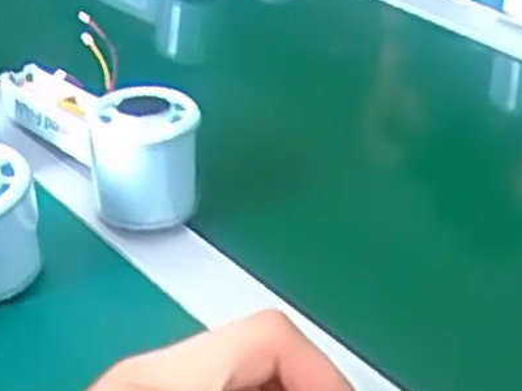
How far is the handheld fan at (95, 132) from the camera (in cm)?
52.9
